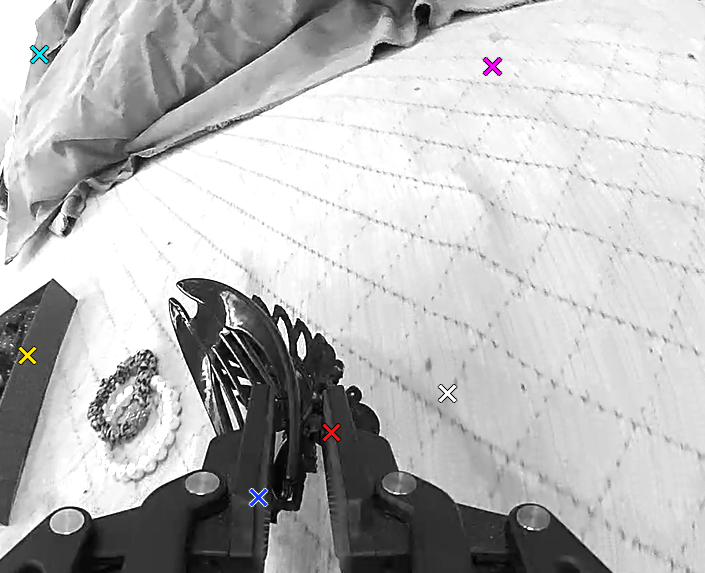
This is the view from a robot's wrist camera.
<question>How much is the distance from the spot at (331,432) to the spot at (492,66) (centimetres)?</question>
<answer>29.6</answer>
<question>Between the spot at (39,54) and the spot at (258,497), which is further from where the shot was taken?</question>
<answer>spot at (39,54)</answer>
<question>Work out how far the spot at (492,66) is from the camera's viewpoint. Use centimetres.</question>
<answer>29.0</answer>
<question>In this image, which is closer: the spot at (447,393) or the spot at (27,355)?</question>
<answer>spot at (447,393)</answer>
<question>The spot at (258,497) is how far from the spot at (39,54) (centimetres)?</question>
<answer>97.0</answer>
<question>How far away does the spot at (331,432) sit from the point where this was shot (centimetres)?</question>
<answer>10.1</answer>
